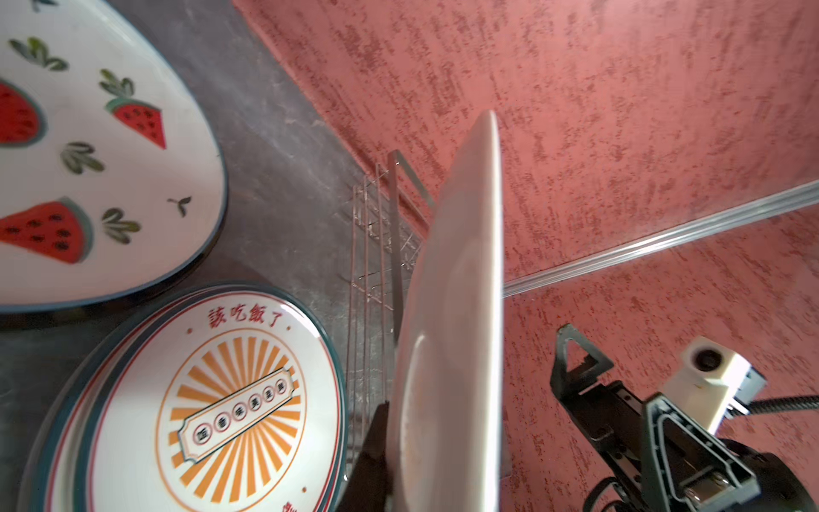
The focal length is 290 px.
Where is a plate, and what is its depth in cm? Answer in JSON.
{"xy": [217, 423], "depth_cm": 19.3}
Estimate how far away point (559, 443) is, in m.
0.709
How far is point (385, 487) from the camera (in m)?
0.068
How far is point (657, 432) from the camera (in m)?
0.194
